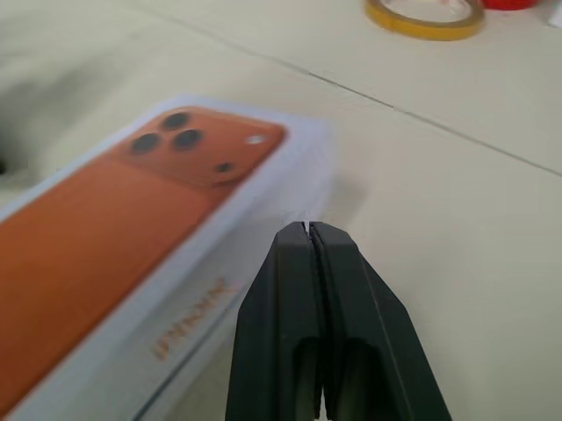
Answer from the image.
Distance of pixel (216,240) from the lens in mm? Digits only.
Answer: 108
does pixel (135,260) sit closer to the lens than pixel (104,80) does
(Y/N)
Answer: Y
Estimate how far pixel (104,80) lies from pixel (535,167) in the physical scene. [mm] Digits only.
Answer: 289
